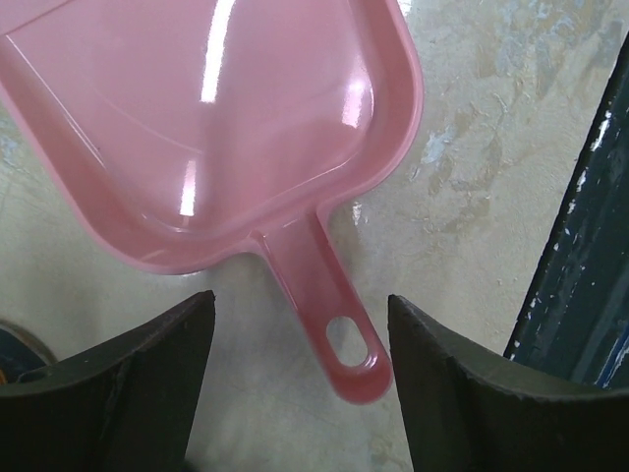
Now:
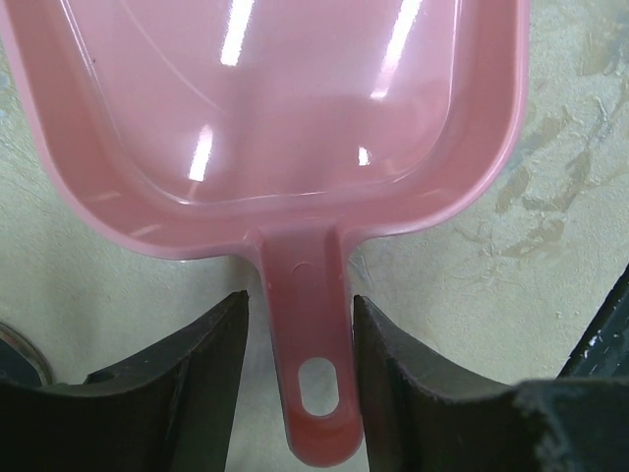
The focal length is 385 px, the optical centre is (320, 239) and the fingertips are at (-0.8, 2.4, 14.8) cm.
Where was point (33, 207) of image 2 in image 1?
[41, 221]
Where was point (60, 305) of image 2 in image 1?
[65, 304]
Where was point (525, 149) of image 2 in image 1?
[444, 141]
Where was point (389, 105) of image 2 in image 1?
[330, 113]
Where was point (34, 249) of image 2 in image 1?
[43, 257]
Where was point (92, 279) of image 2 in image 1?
[92, 280]
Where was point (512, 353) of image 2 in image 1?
[465, 320]
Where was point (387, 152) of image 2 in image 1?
[337, 145]
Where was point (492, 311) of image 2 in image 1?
[441, 282]
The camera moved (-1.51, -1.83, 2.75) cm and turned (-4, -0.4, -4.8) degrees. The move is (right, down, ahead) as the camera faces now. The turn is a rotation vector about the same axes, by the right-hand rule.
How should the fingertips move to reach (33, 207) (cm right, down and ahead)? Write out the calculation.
In image 1: (41, 221)
Lens distortion: small
Without the rotation = (41, 221) rotated by (4, 0.4, 4.8) degrees = (47, 171)
Parallax in y = 171 - 207 = -36 px
Pixels from centre = 171 - 239 = -68 px
Depth = (focal length * move down - pixels from centre * move ahead) / parallax = (385 * (-1.83) - (-68) * 2.75) / (-36) = (-704.55 - (-187)) / (-36) = -517.55 / (-36) = 14.4 cm
Right of the camera: about -10.9 cm
Down from the camera: about -1.2 cm
Offset = (right, down, depth) - fingertips = (-10.9, -1.2, 14.4) - (-0.8, 2.4, 14.8) = (-10.1, -3.6, -0.4) cm
Between the fingers? no
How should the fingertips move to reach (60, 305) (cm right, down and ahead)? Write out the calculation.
In image 1: (65, 304)
Lens distortion: small
Without the rotation = (65, 304) rotated by (4, 0.4, 4.8) degrees = (67, 255)
Parallax in y = 255 - 305 = -50 px
Pixels from centre = 255 - 239 = 16 px
Depth = (focal length * move down - pixels from centre * move ahead) / parallax = (385 * (-1.83) - 16 * 2.75) / (-50) = (-704.55 - 44) / (-50) = -748.55 / (-50) = 15.0 cm
Right of the camera: about -10.3 cm
Down from the camera: about 2.6 cm
Offset = (right, down, depth) - fingertips = (-10.3, 2.6, 15.0) - (-0.8, 2.4, 14.8) = (-9.5, 0.2, 0.2) cm
Between the fingers? no
